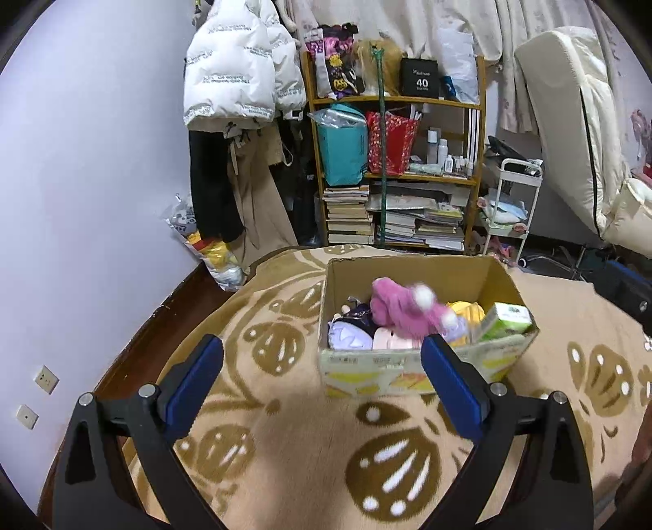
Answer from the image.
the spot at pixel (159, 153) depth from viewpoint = 81.6 centimetres
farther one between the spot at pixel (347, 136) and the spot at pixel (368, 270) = The spot at pixel (347, 136)
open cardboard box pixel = (412, 369)
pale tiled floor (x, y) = Not found
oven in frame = No
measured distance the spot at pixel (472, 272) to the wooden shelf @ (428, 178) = 73.1 centimetres
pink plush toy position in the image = (401, 312)
